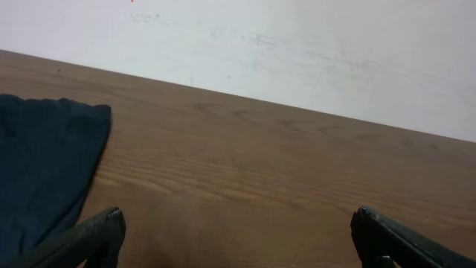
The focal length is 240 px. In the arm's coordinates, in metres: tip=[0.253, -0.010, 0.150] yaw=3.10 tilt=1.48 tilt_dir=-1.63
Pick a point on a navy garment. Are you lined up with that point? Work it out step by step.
Navy garment: pixel (53, 130)
Going straight down, the gripper lands: below the picture
Offset right in the picture ≈ -0.233 m
Offset up in the picture ≈ 0.227 m
Picture right, in the arm's axes = (cos(yaw), sin(yaw)) = (cos(3.10), sin(3.10)) = (-0.999, 0.042)
Picture up, in the arm's axes = (-sin(yaw), cos(yaw)) = (-0.042, -0.999)
Move = offset right × picture right + offset up × picture up = -0.233 × (-0.999, 0.042) + 0.227 × (-0.042, -0.999) = (0.223, -0.237) m
New position = tip + move = (0.253, -0.010) + (0.223, -0.237) = (0.476, -0.247) m
Distance to move = √(0.223² + (-0.237)²) = 0.325 m
Lined up (within 0.02 m)? 0.325 ≥ 0.02, so no
